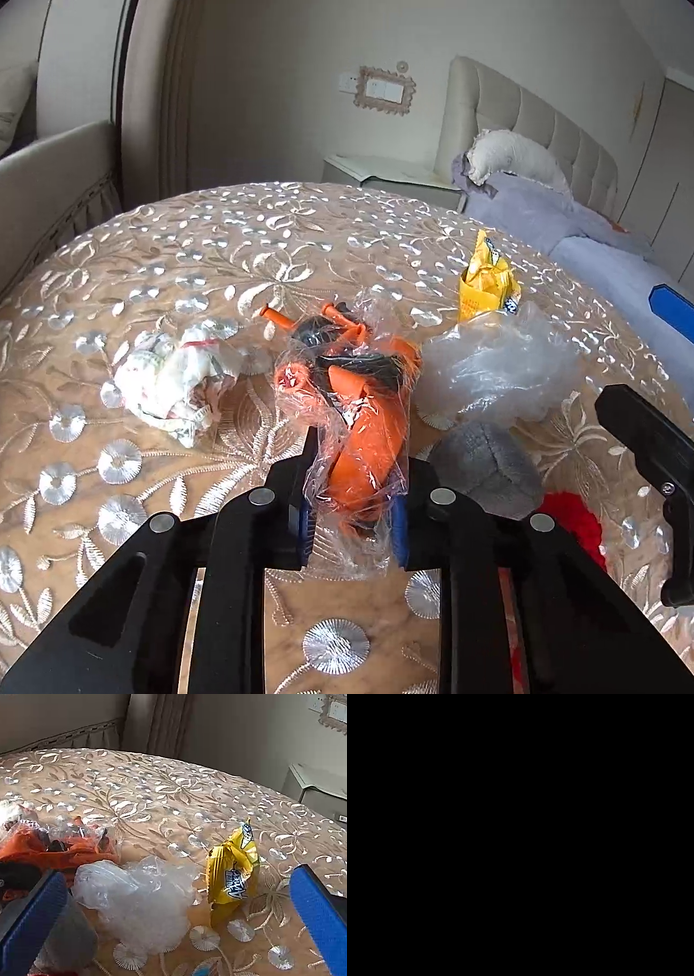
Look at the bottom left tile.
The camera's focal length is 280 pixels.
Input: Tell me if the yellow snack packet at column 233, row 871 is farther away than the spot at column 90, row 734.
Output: nope
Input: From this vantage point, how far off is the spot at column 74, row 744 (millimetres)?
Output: approx. 688 mm
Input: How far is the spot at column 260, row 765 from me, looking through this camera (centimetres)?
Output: approx. 133.3 cm
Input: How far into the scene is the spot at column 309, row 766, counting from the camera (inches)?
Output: approx. 48.9 in
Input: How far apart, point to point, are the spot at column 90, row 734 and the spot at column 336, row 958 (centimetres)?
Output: approx. 81.6 cm
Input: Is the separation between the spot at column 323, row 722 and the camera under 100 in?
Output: yep
